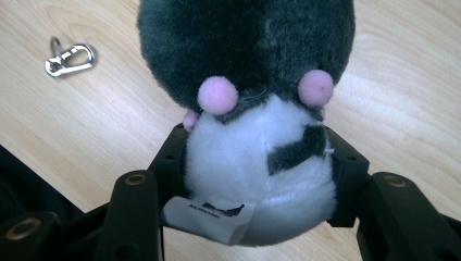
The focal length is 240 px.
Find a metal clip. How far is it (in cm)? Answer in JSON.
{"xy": [57, 67], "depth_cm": 22.5}
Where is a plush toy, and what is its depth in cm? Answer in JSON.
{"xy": [247, 58], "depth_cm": 6.5}
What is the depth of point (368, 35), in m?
0.205
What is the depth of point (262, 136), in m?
0.068
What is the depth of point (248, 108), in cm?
6.9
